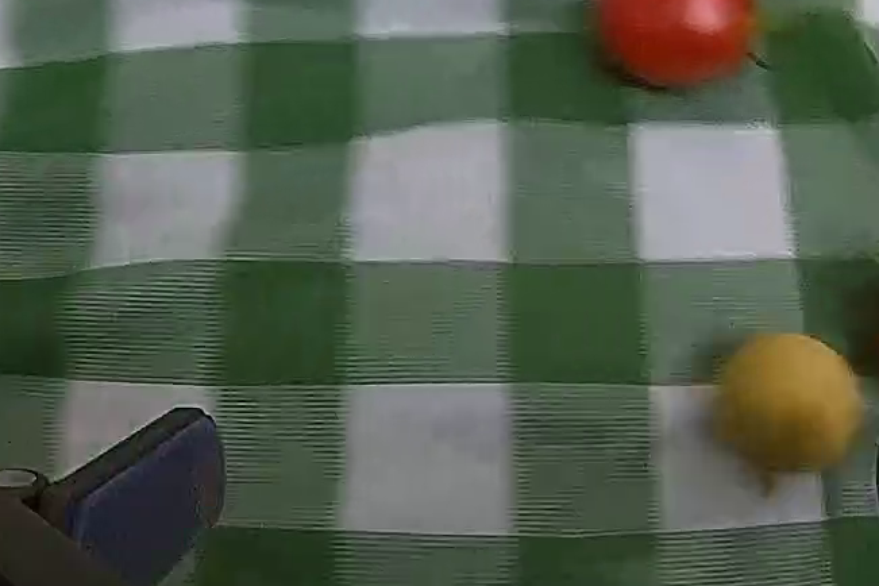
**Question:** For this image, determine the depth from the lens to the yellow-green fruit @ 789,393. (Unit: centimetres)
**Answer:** 17.9 cm

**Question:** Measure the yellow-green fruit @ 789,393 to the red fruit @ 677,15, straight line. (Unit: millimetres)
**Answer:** 82 mm

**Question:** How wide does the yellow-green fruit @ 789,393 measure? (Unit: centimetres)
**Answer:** 2.8 cm

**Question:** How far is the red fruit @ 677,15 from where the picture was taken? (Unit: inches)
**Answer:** 8.3 in

